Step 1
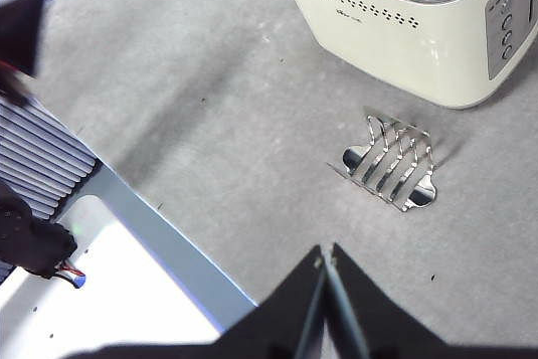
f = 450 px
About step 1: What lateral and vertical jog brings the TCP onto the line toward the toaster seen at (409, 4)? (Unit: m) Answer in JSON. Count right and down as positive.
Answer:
{"right_m": 0.064, "down_m": -0.063}
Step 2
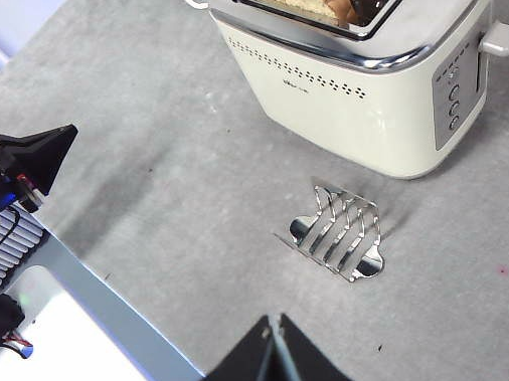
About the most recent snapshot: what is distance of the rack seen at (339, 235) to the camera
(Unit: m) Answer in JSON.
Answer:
{"answer_m": 0.487}
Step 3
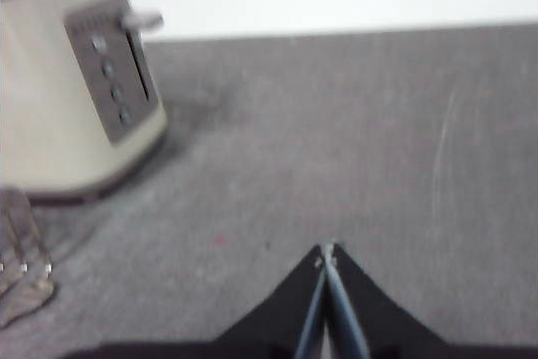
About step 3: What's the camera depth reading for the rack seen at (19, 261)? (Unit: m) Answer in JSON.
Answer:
{"answer_m": 0.326}
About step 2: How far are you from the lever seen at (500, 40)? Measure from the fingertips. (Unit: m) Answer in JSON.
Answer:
{"answer_m": 0.351}
